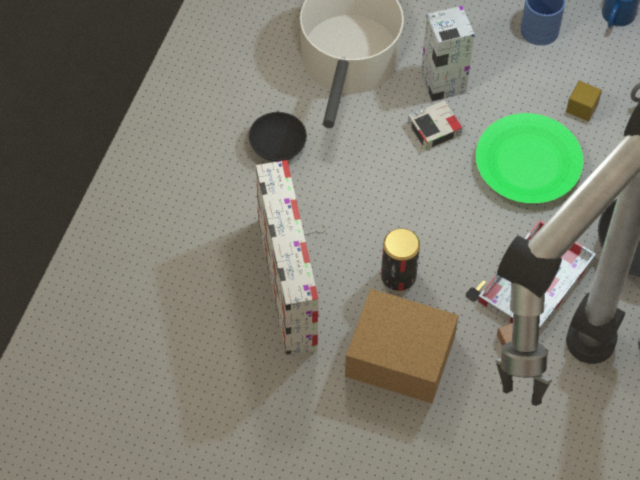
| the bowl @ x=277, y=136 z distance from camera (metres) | 3.39 |
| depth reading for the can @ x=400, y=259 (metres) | 3.12 |
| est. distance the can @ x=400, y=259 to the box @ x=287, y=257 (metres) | 0.22 |
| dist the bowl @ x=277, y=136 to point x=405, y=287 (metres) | 0.41 |
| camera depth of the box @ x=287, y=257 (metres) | 3.04 |
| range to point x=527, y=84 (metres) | 3.46 |
